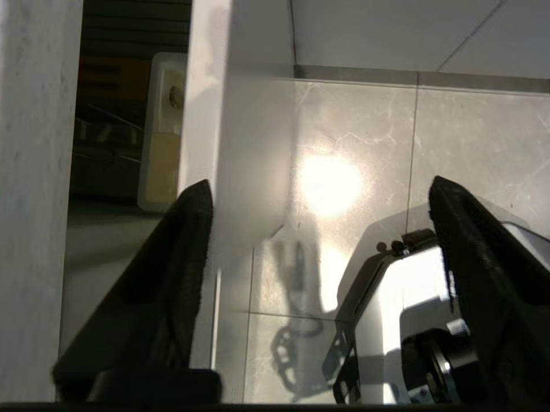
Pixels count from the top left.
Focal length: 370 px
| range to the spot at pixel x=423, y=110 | 36.3 inches |
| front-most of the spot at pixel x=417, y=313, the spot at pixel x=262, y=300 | the spot at pixel x=417, y=313 |
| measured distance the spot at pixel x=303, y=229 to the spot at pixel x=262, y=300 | 8.4 inches |
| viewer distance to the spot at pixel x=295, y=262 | 37.4 inches |
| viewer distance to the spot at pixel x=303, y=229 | 36.9 inches |
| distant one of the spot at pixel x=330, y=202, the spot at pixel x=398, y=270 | the spot at pixel x=330, y=202 |
